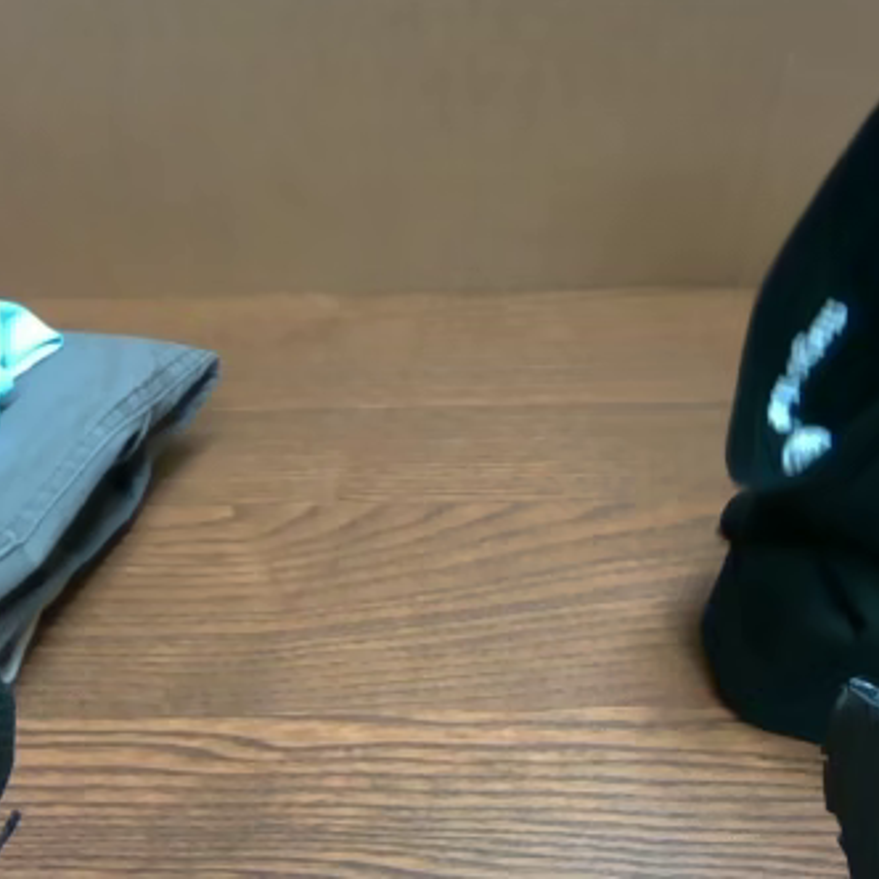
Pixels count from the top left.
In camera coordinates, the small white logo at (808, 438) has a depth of 25.6 centimeters.
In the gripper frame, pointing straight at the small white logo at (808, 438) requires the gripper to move down.
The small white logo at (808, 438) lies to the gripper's right.
